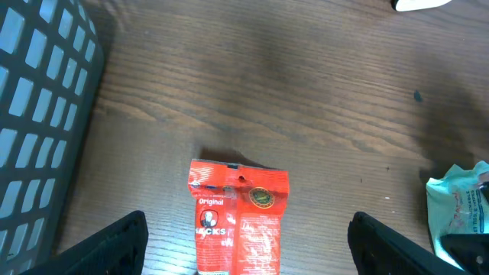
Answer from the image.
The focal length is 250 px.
Looking at this photo's reflection in a mirror, which side of the picture is the bag at (x=457, y=202) on, left or right?
Answer: Left.
Stitching this image onto the left end of a panorama, would the bag at (x=457, y=202) sit nearer the stitch line than the far edge?
Answer: Yes.
